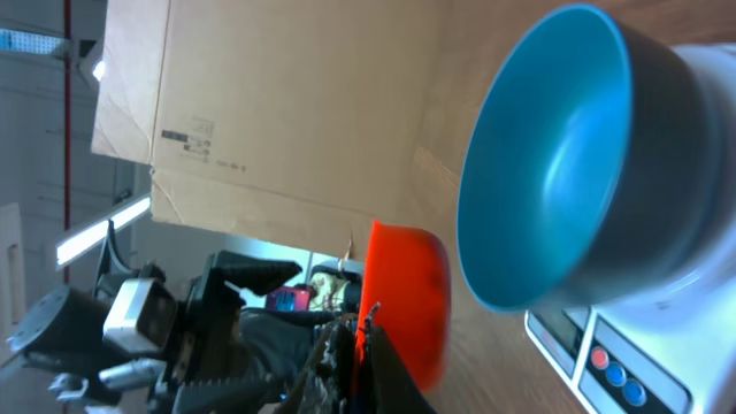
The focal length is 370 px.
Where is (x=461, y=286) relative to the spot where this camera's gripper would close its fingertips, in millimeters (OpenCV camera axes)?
(131, 75, 410)

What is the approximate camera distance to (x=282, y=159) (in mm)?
1069

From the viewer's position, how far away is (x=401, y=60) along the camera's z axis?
96.1 cm

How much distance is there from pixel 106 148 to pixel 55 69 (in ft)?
9.524

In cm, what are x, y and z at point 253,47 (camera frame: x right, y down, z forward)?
(-28.8, -40.8, 96.2)

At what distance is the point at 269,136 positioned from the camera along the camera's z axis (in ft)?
3.436

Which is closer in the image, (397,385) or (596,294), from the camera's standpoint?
(397,385)

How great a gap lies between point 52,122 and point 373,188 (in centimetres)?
349.5

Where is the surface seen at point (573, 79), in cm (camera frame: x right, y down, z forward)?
(13.3, -8.0, 23.6)

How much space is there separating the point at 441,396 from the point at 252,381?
0.319 m

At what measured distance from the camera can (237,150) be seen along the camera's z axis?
1068mm

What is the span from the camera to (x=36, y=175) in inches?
126.14

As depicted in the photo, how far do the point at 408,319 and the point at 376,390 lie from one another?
51mm

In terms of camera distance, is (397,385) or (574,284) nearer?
(397,385)

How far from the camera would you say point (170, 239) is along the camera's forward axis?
3.109 m

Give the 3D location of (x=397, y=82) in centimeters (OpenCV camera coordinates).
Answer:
(8.5, -32.3, 98.0)

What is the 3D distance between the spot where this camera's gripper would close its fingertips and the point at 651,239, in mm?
129

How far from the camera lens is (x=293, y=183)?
43.10 inches

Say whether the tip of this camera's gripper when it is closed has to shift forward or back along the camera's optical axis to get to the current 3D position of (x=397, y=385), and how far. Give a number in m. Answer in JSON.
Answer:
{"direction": "back", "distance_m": 0.033}

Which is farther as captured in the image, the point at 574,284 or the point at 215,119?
the point at 215,119

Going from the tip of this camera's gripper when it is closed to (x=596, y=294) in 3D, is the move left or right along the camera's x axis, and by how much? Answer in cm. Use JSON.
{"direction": "right", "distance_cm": 10.6}

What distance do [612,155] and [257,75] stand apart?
93.3 centimetres

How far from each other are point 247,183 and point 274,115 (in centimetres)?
22.1

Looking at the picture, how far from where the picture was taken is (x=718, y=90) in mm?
163

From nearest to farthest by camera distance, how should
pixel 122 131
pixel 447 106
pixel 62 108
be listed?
pixel 447 106 < pixel 122 131 < pixel 62 108

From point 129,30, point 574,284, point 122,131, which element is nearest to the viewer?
point 574,284

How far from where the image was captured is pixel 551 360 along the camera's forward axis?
0.915 feet
